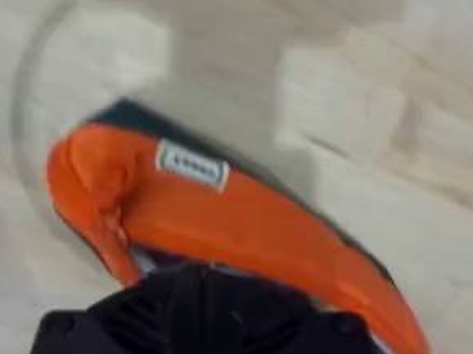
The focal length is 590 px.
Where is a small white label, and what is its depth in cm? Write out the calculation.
Pixel: (184, 163)
Endpoints: (158, 153), (227, 178)
Span in the image = √((227 − 158)² + (178 − 153)²) = 73 px
Physical span ≈ 3.7 cm
Distance = focal length × physical span / span in the image = 590 × 3.7 / 73 = 29.9 cm
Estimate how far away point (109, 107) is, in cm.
33.0
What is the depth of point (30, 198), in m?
0.35
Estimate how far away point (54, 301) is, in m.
0.37
